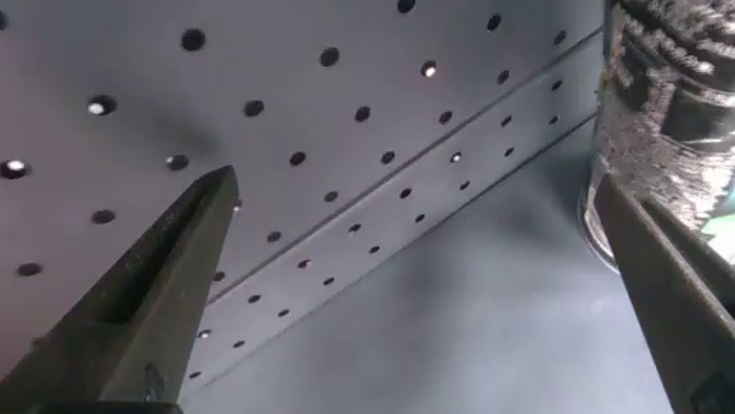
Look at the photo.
- What's the camera's distance to point (x=658, y=308)? Use a full sentence.
- From the lens, point (x=658, y=308) is about 96 millimetres away.
- how far is point (x=711, y=303) from point (x=728, y=406) in real life
Use a full sentence.
- A string stretched from point (x=728, y=406) to point (x=711, y=303) would measure 17 millimetres.
- Point (x=683, y=387): less than 47 millimetres from camera?
- no
